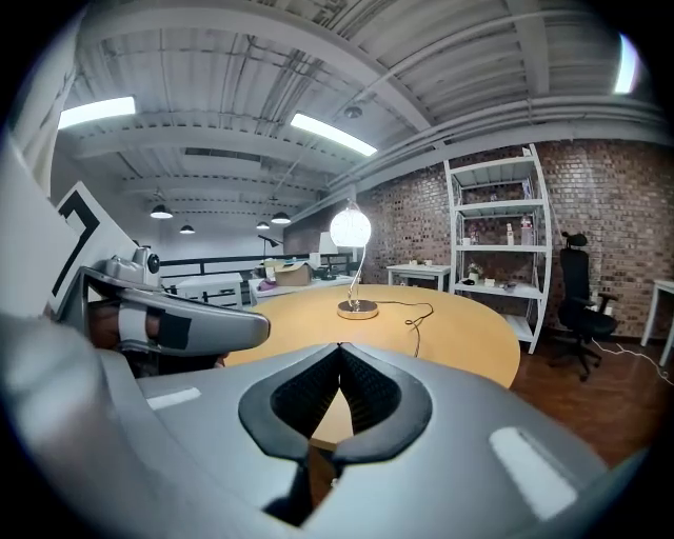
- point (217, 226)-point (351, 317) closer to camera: point (351, 317)
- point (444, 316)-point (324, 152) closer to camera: point (444, 316)
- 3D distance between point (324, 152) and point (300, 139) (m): 0.59
